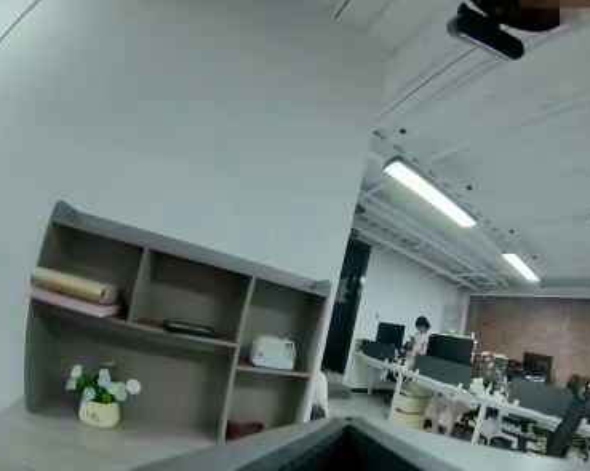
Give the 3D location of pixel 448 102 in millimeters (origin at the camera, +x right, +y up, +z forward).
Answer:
(1020, 1018, 1481)

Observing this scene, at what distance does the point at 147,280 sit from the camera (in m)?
0.658

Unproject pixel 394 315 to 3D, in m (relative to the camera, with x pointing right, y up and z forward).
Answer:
(1.695, -1.331, 3.701)

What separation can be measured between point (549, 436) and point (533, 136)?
2.278 meters

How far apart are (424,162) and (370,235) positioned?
1669 mm

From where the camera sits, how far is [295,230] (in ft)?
2.902

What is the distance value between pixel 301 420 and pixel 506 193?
2.743 meters

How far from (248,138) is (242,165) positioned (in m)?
0.113

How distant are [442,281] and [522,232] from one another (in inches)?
86.36

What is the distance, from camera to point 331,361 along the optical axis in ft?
11.366

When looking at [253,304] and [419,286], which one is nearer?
[253,304]

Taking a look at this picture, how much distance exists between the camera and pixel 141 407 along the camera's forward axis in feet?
1.910

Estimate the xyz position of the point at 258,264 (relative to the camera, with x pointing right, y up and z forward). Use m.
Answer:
(-0.123, -0.092, 0.803)

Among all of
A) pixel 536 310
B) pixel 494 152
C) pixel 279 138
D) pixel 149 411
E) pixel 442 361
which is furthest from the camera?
pixel 536 310

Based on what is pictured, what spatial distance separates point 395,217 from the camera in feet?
9.872

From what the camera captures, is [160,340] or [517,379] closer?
[160,340]

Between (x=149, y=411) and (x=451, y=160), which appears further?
(x=451, y=160)

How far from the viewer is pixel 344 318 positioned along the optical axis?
364.9 cm

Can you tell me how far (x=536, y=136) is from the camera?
1.285 meters

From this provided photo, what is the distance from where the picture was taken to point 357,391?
312.4 centimetres

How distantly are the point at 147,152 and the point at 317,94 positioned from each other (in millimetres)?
715

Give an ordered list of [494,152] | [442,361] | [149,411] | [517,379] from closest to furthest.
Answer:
[149,411] < [517,379] < [494,152] < [442,361]

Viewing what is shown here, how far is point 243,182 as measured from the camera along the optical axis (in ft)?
2.808
